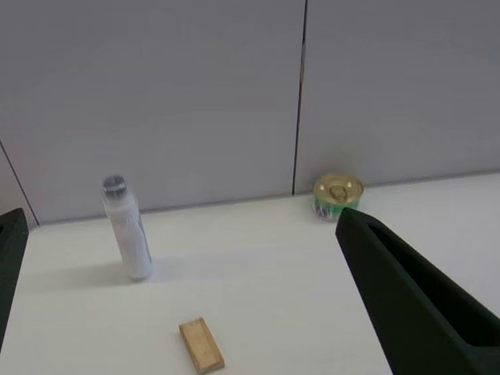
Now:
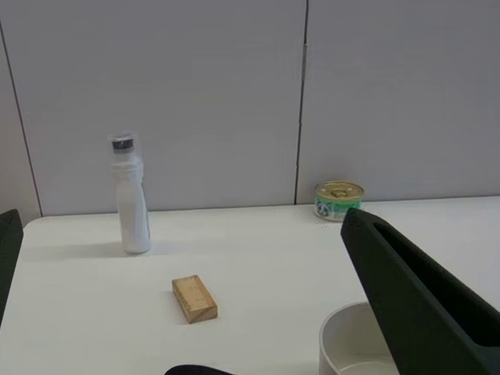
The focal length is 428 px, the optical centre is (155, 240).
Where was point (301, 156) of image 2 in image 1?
[300, 150]
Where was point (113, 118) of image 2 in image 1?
[97, 131]
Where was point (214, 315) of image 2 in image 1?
[222, 366]
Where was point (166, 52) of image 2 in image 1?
[149, 61]
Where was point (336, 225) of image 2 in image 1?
[334, 225]
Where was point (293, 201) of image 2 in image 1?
[291, 191]
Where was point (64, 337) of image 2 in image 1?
out of view
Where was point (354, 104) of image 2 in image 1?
[357, 97]
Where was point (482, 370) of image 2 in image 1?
on the gripper
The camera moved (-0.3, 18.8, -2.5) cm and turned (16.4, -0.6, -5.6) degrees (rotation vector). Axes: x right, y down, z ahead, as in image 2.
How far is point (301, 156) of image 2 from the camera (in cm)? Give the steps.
Match in image 1: (300, 150)
Lens distortion: small
With the camera's turn undone = (300, 150) rotated by (-16.4, 0.6, 5.6) degrees = (305, 288)
Shift in y = 288 − 156 = 132 px
Pixels from centre = 288 − 240 = 48 px
Depth = (focal length × move down − pixels from centre × move ahead) / shift = (428 × 18.8 − 48 × (-2.5)) / 132 = (8046.4 − (-120)) / 132 = 8166.4 / 132 = 61.9 cm
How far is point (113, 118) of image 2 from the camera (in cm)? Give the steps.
Match in image 1: (97, 131)
Lens distortion: small
With the camera's turn undone = (97, 131) rotated by (-16.4, 0.6, 5.6) degrees = (108, 251)
Shift in y = 251 − 118 = 133 px
Pixels from centre = 251 − 240 = 11 px
Depth = (focal length × move down − pixels from centre × move ahead) / shift = (428 × 18.8 − 11 × (-2.5)) / 133 = (8046.4 − (-27.5)) / 133 = 8073.9 / 133 = 60.7 cm
